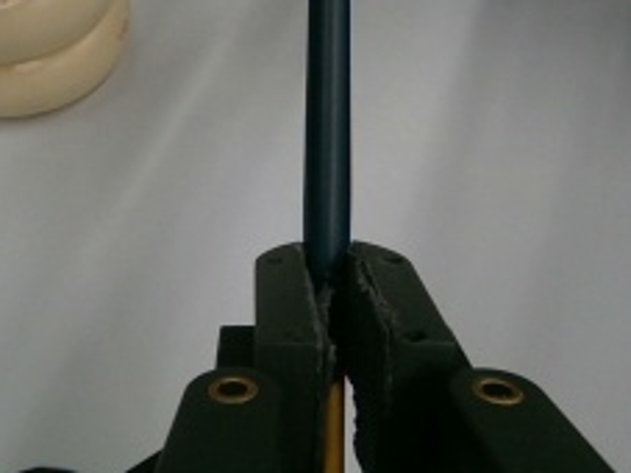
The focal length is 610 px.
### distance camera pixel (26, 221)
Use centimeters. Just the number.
24.2

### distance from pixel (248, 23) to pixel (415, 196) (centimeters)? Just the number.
12.4

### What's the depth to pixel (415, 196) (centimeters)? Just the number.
28.0

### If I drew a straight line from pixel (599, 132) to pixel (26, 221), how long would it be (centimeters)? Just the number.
27.4

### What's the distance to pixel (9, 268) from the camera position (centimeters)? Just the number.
23.3

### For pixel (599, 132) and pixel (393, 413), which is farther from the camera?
pixel (599, 132)

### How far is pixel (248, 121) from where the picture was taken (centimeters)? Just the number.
28.3

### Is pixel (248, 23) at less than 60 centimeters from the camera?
yes

